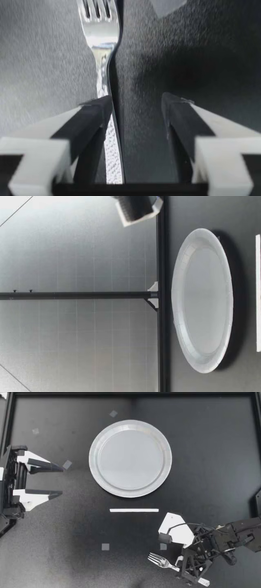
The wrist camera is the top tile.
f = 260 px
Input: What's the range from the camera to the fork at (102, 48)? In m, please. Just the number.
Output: 0.169
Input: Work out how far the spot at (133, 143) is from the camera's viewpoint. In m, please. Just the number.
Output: 0.193
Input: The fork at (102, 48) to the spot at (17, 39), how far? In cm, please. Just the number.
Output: 6.7
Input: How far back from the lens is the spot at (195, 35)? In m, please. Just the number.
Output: 0.150
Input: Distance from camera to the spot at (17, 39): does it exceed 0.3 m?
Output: no
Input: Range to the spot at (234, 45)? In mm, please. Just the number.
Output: 146
